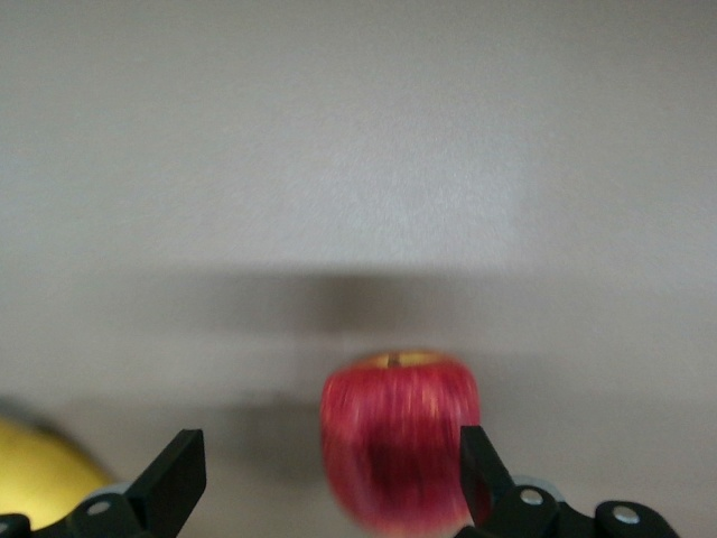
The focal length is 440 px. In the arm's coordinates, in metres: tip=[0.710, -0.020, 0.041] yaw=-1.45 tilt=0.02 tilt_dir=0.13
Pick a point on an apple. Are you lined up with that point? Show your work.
Apple: at (400, 437)
Where the gripper would land: (334, 438)
Offset right in the picture ≈ 0.025 m
Offset up in the picture ≈ 0.003 m
Picture right, in the arm's axes = (cos(yaw), sin(yaw)) = (cos(-1.45), sin(-1.45)) = (0.121, -0.993)
Picture up, in the arm's axes = (-sin(yaw), cos(yaw)) = (0.993, 0.121)
Move = offset right × picture right + offset up × picture up = 0.025 × (0.121, -0.993) + 0.003 × (0.993, 0.121) = (0.006, -0.024) m
Goal = tip + move = (0.710, -0.020) + (0.006, -0.024) = (0.716, -0.044) m
Distance to move = √(0.006² + (-0.024)²) = 0.025 m
Lined up (within 0.02 m)? 0.025 ≥ 0.02, so no
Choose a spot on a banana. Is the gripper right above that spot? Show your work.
Banana: at (39, 476)
Where the gripper would land: (334, 438)
Offset right in the picture ≈ -0.131 m
Offset up in the picture ≈ -0.025 m
Picture right, in the arm's axes = (cos(yaw), sin(yaw)) = (cos(-1.45), sin(-1.45)) = (0.121, -0.993)
Picture up, in the arm's axes = (-sin(yaw), cos(yaw)) = (0.993, 0.121)
Move = offset right × picture right + offset up × picture up = -0.131 × (0.121, -0.993) + (-0.025) × (0.993, 0.121) = (-0.041, 0.127) m
Goal = tip + move = (0.710, -0.020) + (-0.041, 0.127) = (0.669, 0.107) m
Distance to move = √((-0.041)² + 0.127²) = 0.133 m
Lined up (within 0.02 m)? 0.133 ≥ 0.02, so no
